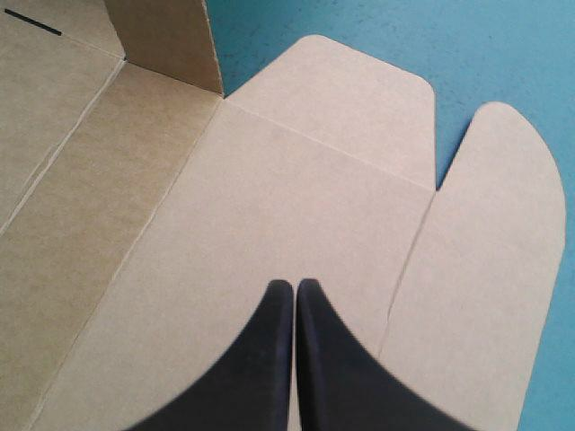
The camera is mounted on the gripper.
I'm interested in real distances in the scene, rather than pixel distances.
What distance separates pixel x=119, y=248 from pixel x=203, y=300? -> Roughly 7.2 centimetres.
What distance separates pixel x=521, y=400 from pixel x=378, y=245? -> Roughly 13.5 centimetres.
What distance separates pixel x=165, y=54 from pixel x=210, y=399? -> Roughly 32.6 centimetres.
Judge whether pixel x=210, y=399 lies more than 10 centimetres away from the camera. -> no
